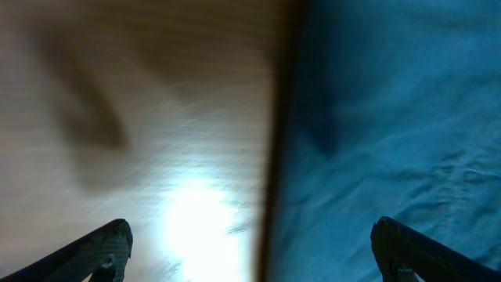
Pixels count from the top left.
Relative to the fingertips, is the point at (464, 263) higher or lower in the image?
The point at (464, 263) is lower in the image.
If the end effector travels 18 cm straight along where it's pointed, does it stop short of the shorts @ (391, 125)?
no
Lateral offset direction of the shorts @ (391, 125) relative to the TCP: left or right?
I'm going with right.
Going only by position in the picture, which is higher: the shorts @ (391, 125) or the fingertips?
The shorts @ (391, 125) is higher in the picture.
